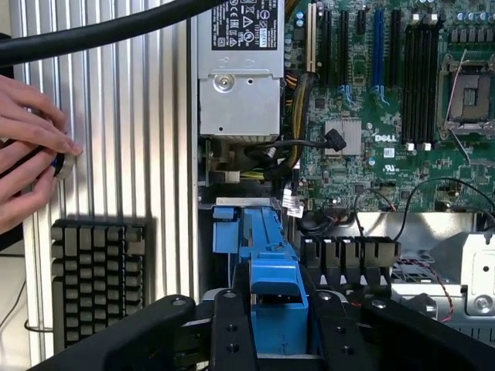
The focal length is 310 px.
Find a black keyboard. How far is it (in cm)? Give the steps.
Location: (98, 263)
Endpoints: (53, 286), (144, 284)
Size in pixels = √((144 - 53)² + (286 - 284)²) = 91 px
Physical size ≈ 11.9 cm
Depth = focal length × physical size / size in pixels = 310 × 11.9 / 91 = 40.5 cm
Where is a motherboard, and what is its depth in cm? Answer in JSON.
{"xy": [404, 69], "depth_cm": 37.0}
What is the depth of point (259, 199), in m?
0.252
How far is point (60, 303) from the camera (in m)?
0.395
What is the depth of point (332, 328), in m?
0.087
